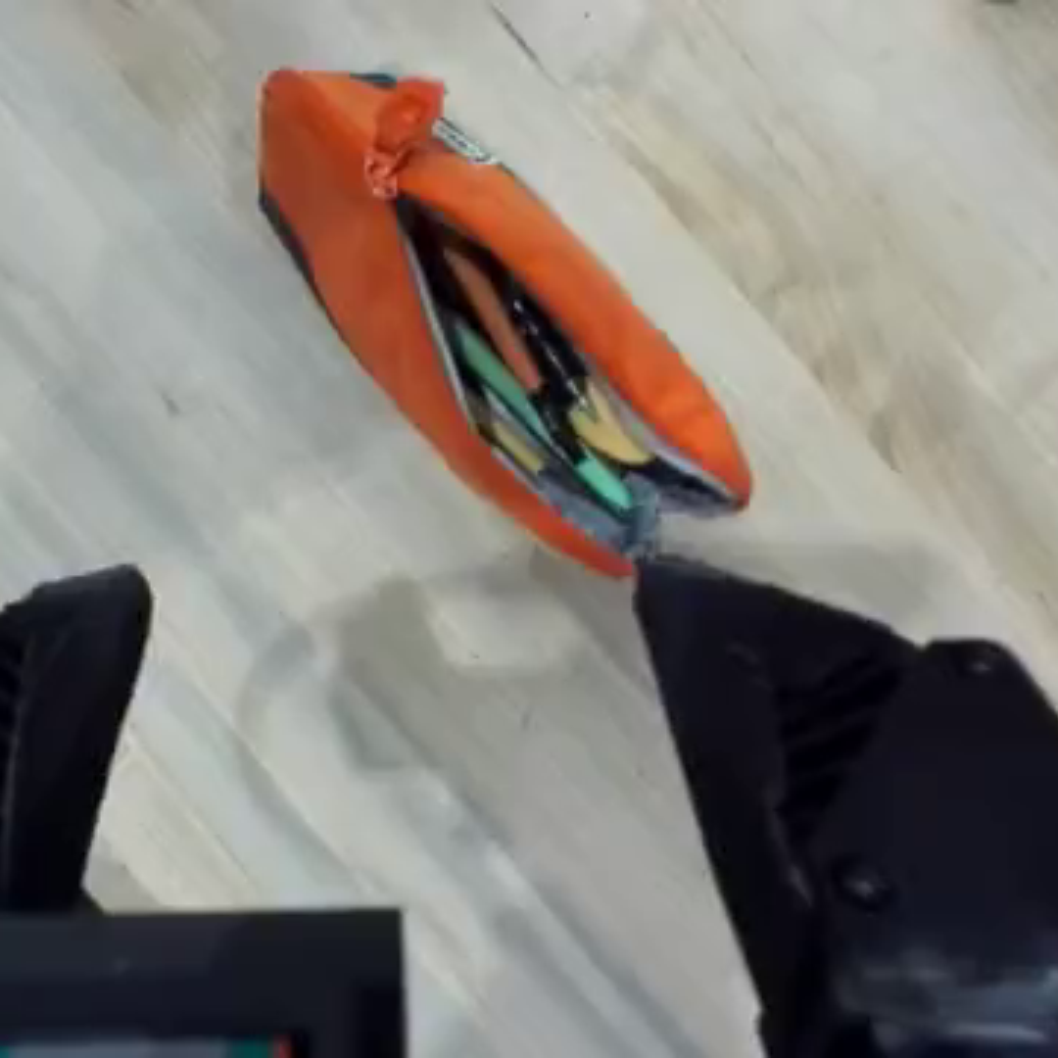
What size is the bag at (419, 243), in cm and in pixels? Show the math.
Real size ≈ 21.6 cm
Opposite edges: (273, 73), (657, 518)
Size in pixels = √((657 − 273)² + (518 − 73)²) = 588 px
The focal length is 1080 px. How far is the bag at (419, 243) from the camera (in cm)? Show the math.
Distance from the camera = focal length × real size / size in pixels = 1080 × 21.6 / 588 = 39.7 cm
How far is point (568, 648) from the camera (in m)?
0.450
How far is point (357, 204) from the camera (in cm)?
36.7
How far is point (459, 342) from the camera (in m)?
0.412
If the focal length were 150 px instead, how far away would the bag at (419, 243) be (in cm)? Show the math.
Distance from the camera = focal length × real size / size in pixels = 150 × 21.6 / 588 = 5.5 cm
